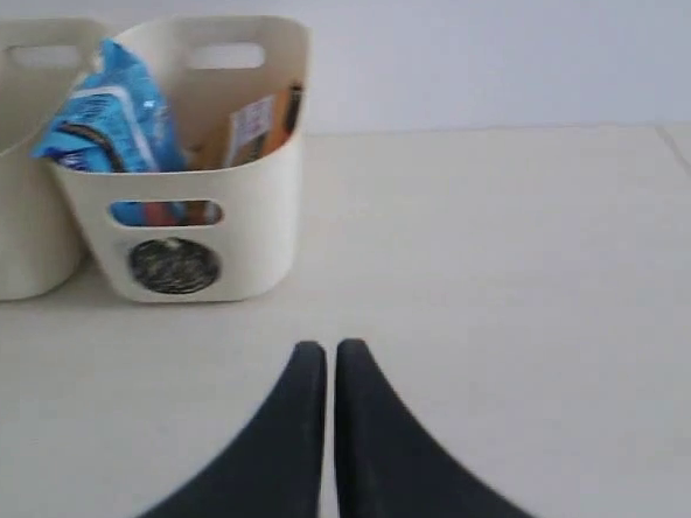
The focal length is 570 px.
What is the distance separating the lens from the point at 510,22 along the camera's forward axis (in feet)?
1.874

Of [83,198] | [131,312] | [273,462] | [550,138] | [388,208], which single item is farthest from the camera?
[550,138]

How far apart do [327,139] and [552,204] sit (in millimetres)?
255

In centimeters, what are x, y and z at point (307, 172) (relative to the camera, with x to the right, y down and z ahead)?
(-4.1, -9.3, 61.1)

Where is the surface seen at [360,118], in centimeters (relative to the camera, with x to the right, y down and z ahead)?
(1.7, -16.0, 64.7)

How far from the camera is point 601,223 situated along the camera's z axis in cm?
54.6

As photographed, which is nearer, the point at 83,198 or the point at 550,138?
the point at 83,198

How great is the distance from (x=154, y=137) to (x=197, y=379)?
19.8cm

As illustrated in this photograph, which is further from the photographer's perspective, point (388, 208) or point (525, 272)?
point (388, 208)

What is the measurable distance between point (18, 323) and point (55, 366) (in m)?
0.062

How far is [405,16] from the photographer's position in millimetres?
564

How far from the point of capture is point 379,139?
654 millimetres

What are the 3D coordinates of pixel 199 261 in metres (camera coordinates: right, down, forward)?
(-0.111, 0.002, 0.434)

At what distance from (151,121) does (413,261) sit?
0.823 ft

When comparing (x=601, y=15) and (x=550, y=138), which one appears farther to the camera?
(x=550, y=138)

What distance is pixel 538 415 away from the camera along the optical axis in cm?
40.7

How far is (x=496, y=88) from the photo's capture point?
2.047ft

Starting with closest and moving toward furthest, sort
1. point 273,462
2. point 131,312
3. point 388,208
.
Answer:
point 273,462
point 131,312
point 388,208

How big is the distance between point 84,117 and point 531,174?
0.430 metres

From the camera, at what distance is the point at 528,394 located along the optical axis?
16.48 inches

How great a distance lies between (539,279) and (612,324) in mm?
65

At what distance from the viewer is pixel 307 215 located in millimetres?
561

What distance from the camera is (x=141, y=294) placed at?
0.464m
